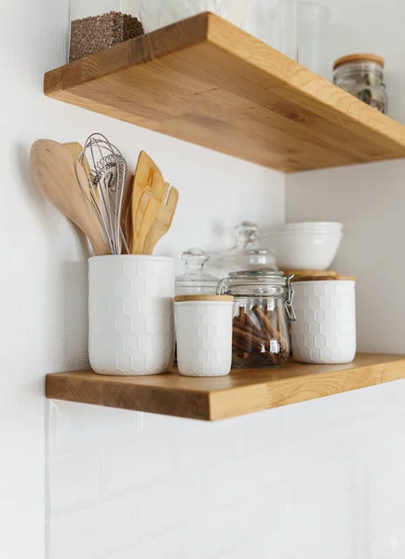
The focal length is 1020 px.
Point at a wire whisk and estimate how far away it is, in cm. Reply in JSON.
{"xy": [104, 186], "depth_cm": 136.4}
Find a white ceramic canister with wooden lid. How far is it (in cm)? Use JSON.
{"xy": [324, 320], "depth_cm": 147.5}
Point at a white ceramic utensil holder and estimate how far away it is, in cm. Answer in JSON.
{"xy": [131, 314], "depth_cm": 128.0}
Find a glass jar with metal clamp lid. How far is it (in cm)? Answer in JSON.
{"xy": [260, 317], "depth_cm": 139.8}
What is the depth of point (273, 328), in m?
1.40
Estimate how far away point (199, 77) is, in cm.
126.9
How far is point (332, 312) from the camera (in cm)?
147.6
